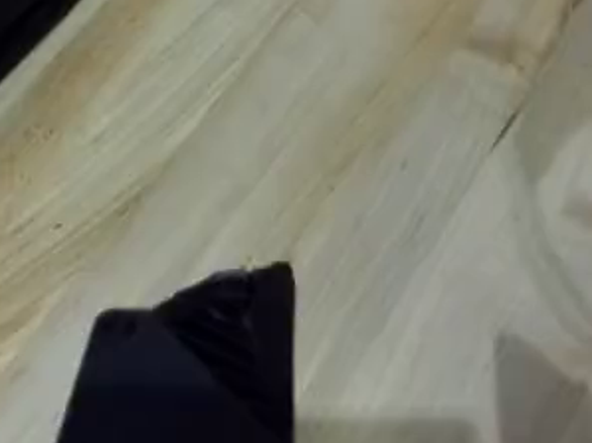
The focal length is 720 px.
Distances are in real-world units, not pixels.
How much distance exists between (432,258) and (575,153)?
0.314 feet

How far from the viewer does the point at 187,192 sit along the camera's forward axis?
367 millimetres

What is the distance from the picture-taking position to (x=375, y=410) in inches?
12.77

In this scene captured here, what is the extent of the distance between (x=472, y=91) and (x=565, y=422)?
0.175 metres

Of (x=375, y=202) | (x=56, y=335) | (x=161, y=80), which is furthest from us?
(x=161, y=80)

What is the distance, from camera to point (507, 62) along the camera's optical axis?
394 mm

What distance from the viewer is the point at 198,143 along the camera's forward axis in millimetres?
378

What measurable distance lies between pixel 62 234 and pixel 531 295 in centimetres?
23.1

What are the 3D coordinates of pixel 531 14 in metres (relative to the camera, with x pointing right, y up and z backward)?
(0.132, 0.116, -0.406)

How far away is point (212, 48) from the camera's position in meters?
0.400

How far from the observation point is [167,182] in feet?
1.212

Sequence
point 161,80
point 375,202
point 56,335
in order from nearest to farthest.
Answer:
point 56,335 → point 375,202 → point 161,80

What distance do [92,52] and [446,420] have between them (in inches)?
10.56

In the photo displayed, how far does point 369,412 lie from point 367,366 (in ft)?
0.068

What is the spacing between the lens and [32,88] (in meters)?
0.393

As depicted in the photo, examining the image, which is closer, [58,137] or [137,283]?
[137,283]

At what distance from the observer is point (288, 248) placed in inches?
13.97

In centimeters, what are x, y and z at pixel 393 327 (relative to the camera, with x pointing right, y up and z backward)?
(4.6, -5.0, -33.9)

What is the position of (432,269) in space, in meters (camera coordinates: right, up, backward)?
(0.066, -0.024, -0.350)

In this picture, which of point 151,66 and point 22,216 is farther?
point 151,66

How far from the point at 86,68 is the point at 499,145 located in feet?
0.742

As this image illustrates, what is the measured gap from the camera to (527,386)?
1.075 ft
